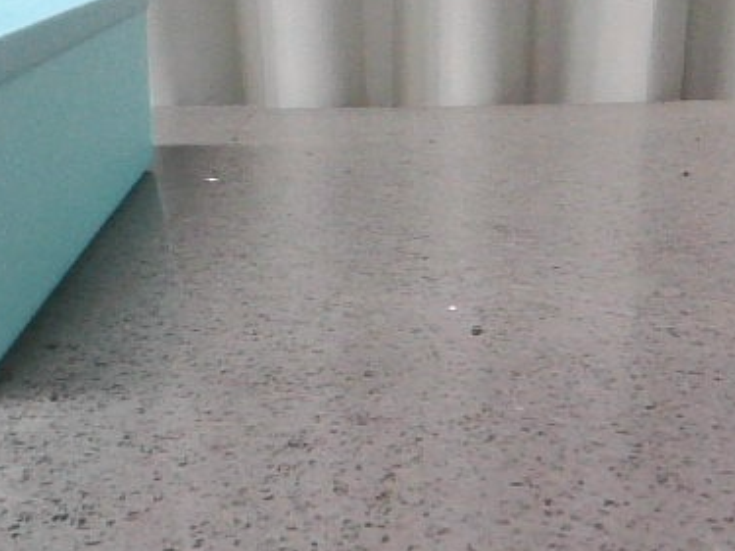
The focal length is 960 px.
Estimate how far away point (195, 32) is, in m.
0.74
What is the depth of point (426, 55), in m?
0.76
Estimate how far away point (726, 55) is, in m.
0.77
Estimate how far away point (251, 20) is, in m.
0.78
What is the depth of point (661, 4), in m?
0.70
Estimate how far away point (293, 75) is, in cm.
71.8
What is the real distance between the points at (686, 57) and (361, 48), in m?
0.27
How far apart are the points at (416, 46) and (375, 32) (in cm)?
3.6
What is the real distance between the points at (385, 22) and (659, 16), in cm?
21.4
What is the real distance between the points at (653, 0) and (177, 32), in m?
0.35
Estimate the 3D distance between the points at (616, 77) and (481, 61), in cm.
10.2
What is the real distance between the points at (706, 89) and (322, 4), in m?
0.32
